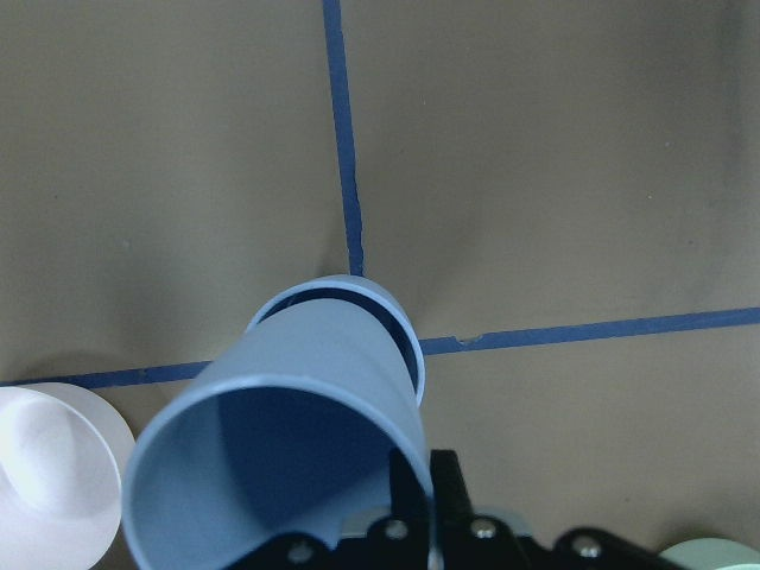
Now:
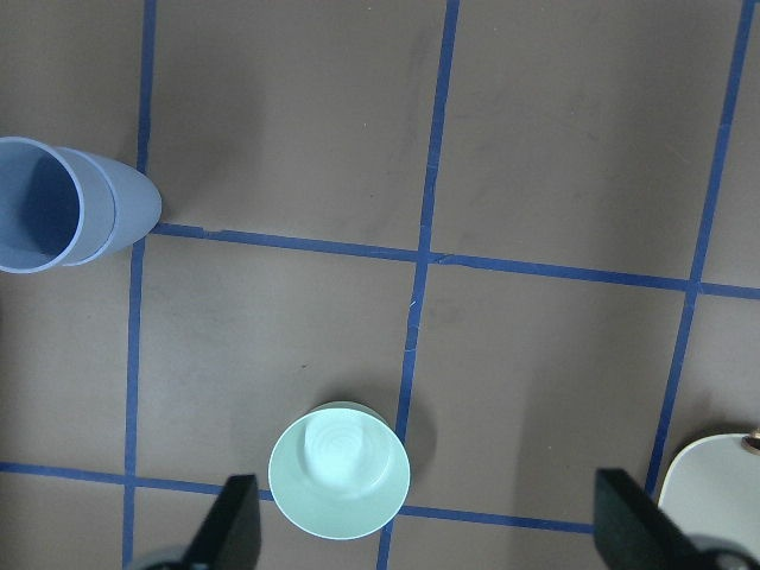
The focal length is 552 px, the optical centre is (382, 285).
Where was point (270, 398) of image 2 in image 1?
hidden
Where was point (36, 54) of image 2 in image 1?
[186, 145]
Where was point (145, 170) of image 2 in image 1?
[363, 271]
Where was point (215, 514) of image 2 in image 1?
on the gripper
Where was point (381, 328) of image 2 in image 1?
[733, 425]
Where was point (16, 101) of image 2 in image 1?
[168, 216]
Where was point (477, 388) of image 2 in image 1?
out of view
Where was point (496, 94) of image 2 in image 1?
out of view
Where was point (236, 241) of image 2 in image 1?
[506, 345]
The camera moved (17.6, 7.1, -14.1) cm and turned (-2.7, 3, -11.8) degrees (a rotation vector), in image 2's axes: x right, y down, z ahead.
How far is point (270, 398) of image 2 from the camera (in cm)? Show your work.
Same point in image 1: hidden, so can't triangulate
Depth by eye ≈ 50.2 cm
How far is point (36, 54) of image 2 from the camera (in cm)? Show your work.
Same point in image 1: (186, 145)
Lens distortion: small
Corrected for the turn = (186, 145) rotated by (2.7, -3, 11.8) degrees = (187, 72)
Parallax in x = 187 - 36 = 151 px
Pixels from centre = 187 - 382 = -195 px
Depth = (focal length * move right - pixels from centre * move ahead) / parallax = (552 * 17.6 - (-195) * (-14.1)) / 151 = (9715.2 - 2749.5) / 151 = 6965.7 / 151 = 46.1 cm
